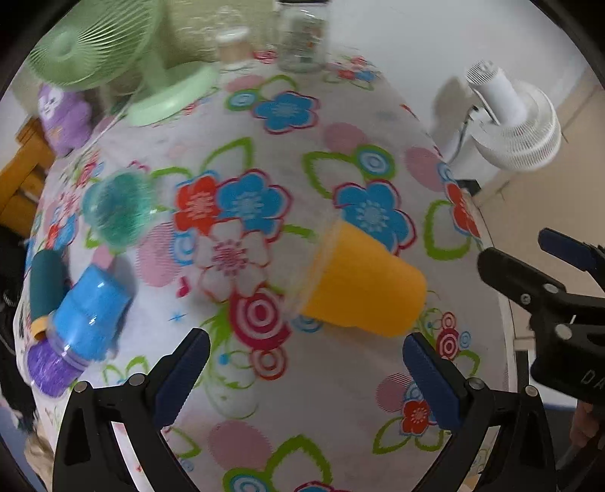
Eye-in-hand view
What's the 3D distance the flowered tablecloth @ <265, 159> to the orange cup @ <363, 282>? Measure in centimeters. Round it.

17 cm

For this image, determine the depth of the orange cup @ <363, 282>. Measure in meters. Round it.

0.13 m

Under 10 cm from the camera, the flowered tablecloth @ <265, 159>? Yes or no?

no

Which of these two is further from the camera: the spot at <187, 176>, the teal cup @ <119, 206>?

the spot at <187, 176>

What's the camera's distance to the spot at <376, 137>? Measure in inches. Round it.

9 in

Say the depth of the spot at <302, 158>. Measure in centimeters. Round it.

22 cm

